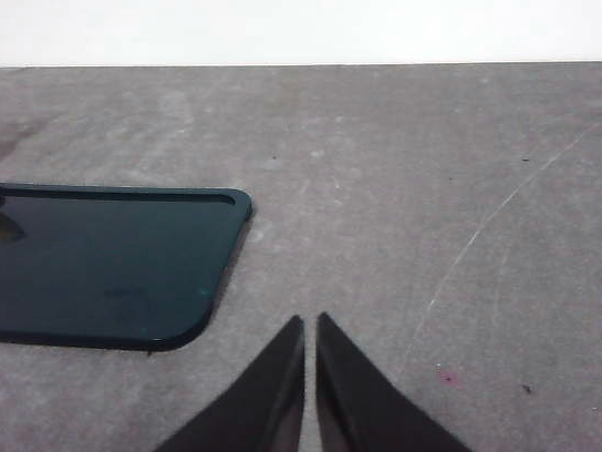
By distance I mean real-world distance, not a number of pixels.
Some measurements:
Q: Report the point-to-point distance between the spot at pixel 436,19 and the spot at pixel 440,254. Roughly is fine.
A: approx. 0.43 metres
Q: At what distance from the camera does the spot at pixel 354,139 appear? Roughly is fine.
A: approx. 0.50 metres
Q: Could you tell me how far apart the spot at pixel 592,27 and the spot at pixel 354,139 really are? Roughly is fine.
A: approx. 0.38 metres
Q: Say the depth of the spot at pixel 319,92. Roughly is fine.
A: approx. 0.61 metres
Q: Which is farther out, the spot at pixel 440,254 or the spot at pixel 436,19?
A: the spot at pixel 436,19
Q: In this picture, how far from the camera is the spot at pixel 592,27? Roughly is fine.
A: approx. 0.63 metres
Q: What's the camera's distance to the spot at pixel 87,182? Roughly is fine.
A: approx. 0.44 metres
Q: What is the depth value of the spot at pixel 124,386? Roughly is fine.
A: approx. 0.26 metres
